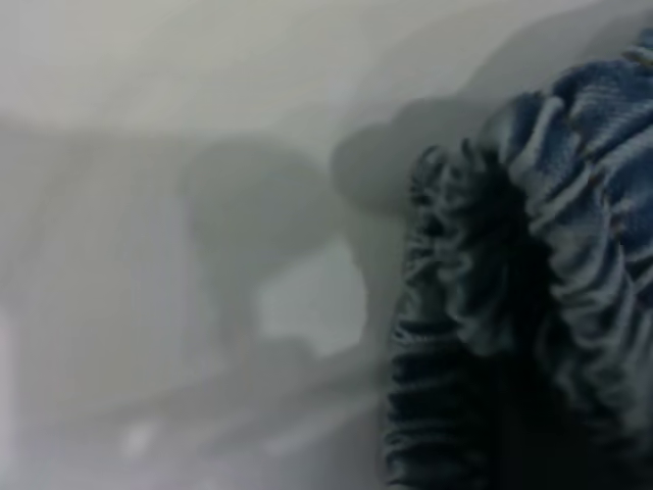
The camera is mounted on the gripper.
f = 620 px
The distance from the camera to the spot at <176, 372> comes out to 19.8 cm.
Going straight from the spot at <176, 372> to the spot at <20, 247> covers 5.9 cm.
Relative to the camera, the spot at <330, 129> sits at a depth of 20.0 cm.
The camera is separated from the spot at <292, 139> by 20.0 cm.
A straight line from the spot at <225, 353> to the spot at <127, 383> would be 3.1 cm long.
